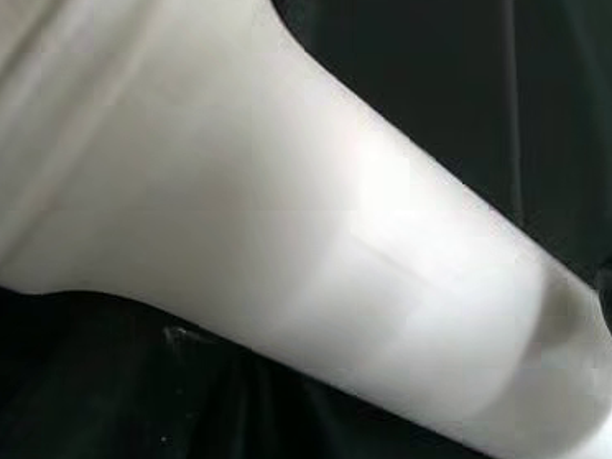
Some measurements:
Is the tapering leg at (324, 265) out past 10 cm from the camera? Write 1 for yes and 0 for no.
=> 0
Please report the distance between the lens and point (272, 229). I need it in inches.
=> 2.9 in
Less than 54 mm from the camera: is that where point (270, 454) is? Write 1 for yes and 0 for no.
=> 0
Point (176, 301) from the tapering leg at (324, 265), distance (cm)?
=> 1.7 cm
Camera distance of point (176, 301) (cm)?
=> 7.8 cm
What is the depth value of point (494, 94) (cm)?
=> 15.0 cm
